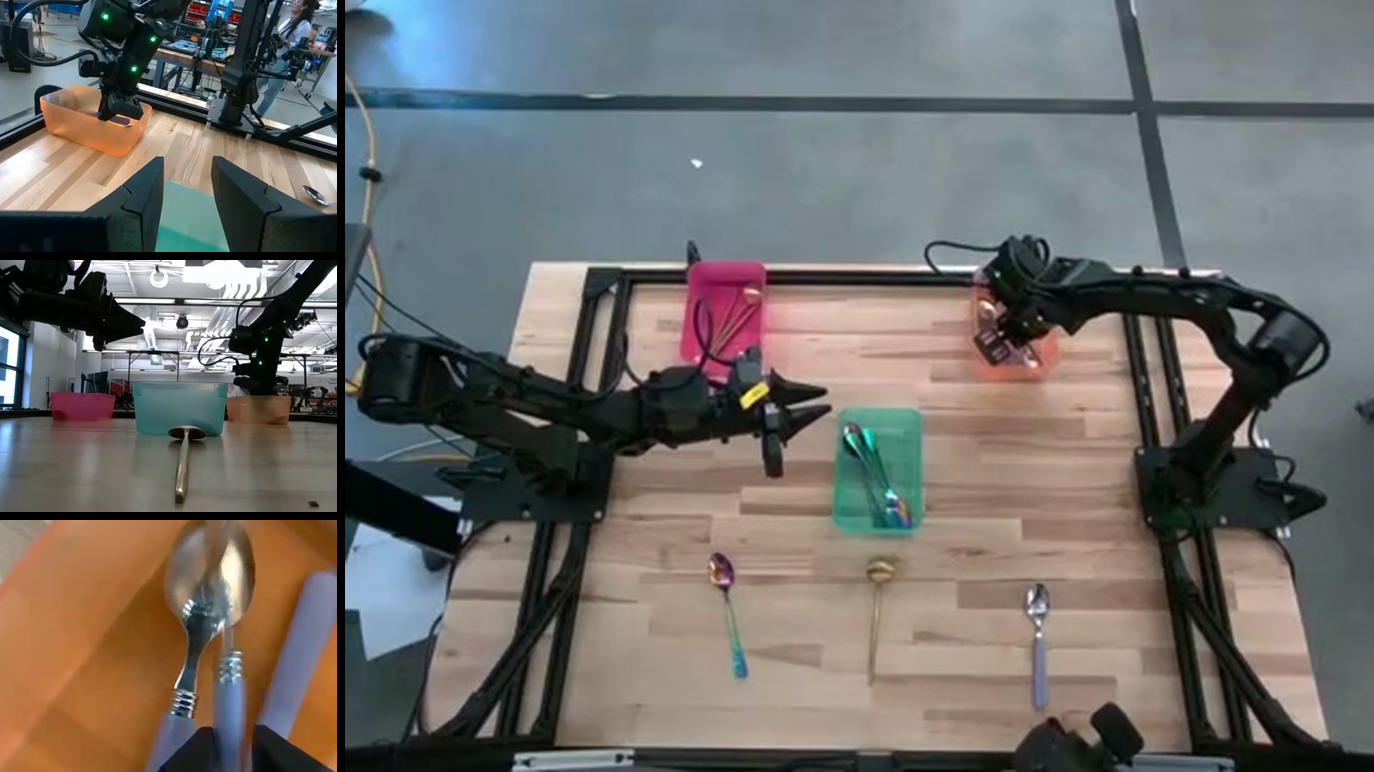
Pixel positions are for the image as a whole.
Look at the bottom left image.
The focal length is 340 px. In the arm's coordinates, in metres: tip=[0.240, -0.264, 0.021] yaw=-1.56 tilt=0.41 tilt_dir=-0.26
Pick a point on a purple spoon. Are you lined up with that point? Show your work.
Purple spoon: pixel (226, 693)
Where the gripper would land: (232, 738)
Error right in the image ≈ -0.001 m
Error up in the image ≈ 0.015 m
Image right, in the arm's axes = (cos(yaw), sin(yaw)) = (cos(-1.56), sin(-1.56)) = (0.011, -1.000)
Image up, in the arm's axes = (-sin(yaw), cos(yaw)) = (1.000, 0.011)
Move = error right × image right + error up × image up = -0.001 × (0.011, -1.000) + 0.015 × (1.000, 0.011) = (0.015, 0.001) m
New position = tip + move = (0.240, -0.264) + (0.015, 0.001) = (0.255, -0.263) m
Length of the move = √(0.015² + 0.001²) = 0.015 m
Lined up (within 0.02 m)? 0.015 < 0.02, so yes
